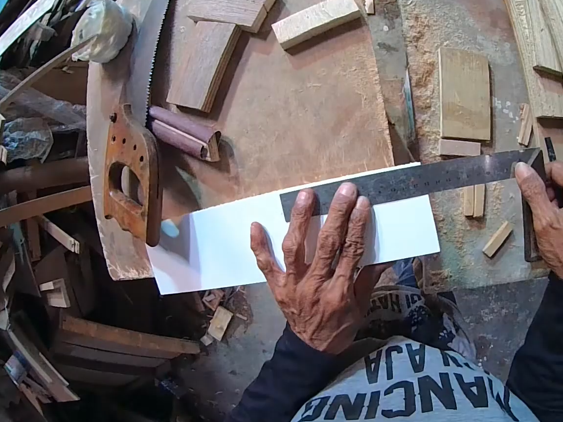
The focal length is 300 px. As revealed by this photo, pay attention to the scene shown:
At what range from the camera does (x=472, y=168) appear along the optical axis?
22.0 centimetres

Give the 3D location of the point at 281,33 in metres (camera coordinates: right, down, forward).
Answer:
(-0.009, -0.168, 0.252)

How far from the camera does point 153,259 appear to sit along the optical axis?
1.075 ft

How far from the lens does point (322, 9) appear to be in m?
0.237

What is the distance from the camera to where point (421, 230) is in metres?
0.239

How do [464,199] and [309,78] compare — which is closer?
[309,78]

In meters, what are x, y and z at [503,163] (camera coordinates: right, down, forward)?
(0.193, -0.047, 0.212)

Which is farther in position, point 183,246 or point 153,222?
point 183,246

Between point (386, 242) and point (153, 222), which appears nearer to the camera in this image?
point (386, 242)

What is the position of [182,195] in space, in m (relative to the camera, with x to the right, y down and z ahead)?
(-0.111, -0.018, 0.322)

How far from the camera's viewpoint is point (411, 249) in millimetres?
245

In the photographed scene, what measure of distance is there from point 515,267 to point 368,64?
0.313 meters

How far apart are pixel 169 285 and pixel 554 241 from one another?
0.392 meters

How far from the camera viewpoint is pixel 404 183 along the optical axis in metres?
0.238

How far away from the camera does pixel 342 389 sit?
26.7 centimetres

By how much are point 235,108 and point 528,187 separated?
0.285 meters

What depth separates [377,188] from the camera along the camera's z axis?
247mm

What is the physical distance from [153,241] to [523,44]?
18.31 inches

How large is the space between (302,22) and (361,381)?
36.3 cm

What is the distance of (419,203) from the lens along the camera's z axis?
0.236 m

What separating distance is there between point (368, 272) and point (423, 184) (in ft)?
0.309
